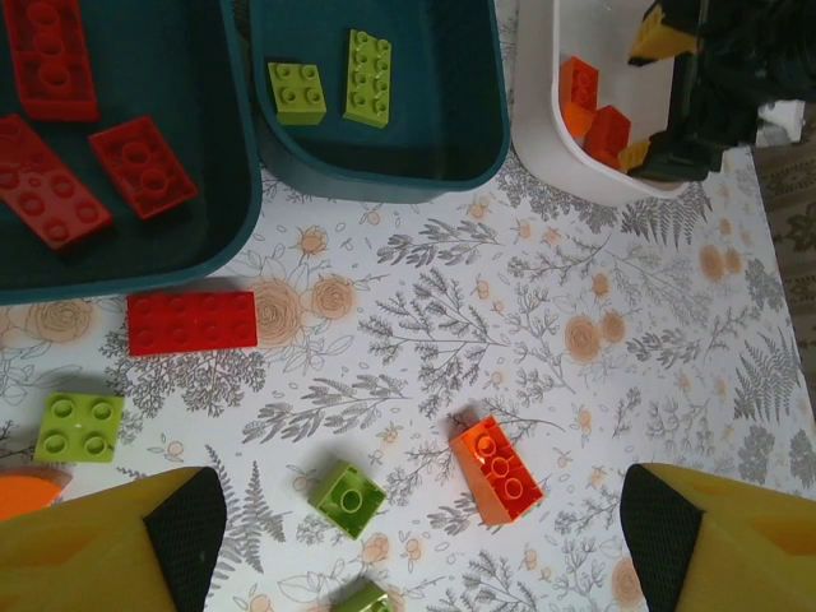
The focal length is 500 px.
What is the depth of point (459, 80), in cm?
36.5
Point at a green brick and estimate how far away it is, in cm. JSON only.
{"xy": [296, 82], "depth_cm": 31.1}
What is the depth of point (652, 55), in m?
0.405
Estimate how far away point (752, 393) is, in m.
0.524
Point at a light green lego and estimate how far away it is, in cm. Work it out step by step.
Location: (80, 423)
Opposite edges: (76, 460), (81, 394)
Apparent span = sqrt((81 - 76)^2 + (460 - 394)^2) = 66 px
Physical span ≈ 3.1 cm
Depth = focal length * physical span / apparent span = 500 * 3.1 / 66 = 23.5 cm
